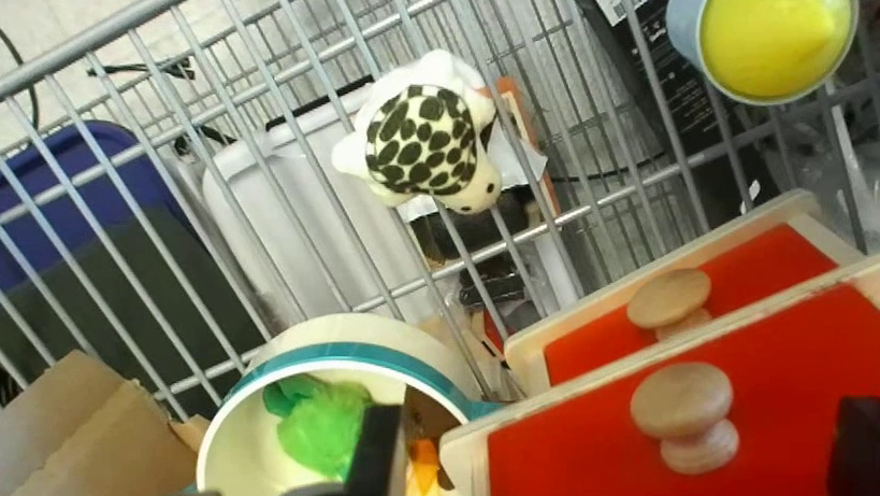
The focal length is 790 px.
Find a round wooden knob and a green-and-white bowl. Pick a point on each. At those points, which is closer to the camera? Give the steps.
Round wooden knob: pixel (682, 400), depth ~ 20.3 cm
Green-and-white bowl: pixel (372, 338), depth ~ 32.9 cm
Compare the depths: 20.3 < 32.9
Closer: round wooden knob
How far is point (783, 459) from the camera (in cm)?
18.7
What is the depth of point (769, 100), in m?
0.25
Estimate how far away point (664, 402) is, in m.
0.21
